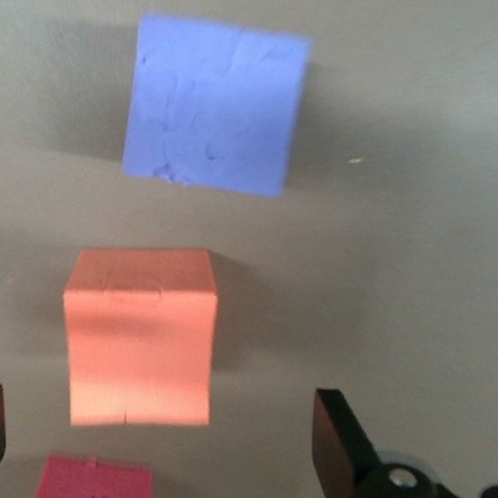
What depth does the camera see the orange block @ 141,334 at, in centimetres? The camera is 21.7 cm from the orange block @ 141,334.
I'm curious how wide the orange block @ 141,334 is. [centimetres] About 6.0 cm across.
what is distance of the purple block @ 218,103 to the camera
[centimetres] 19.1 cm.
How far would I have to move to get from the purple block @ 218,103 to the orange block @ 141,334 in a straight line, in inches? Somewhere around 3.9 in.
